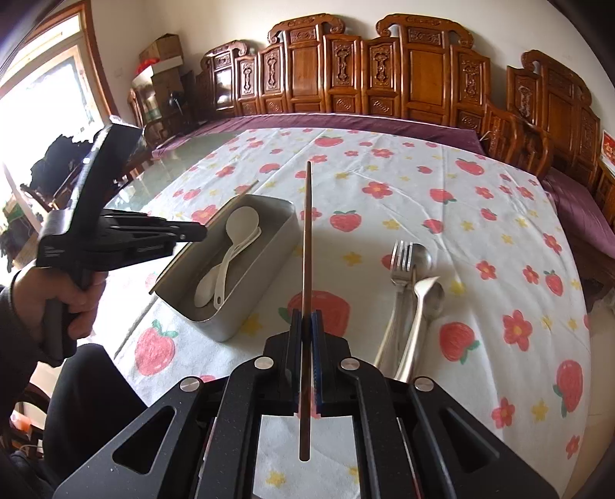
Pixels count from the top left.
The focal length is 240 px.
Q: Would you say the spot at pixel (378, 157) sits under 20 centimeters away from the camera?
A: Nope.
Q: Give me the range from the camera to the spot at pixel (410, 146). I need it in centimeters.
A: 52.8
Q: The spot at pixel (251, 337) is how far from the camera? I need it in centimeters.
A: 25.9
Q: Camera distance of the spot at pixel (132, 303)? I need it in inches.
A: 12.4
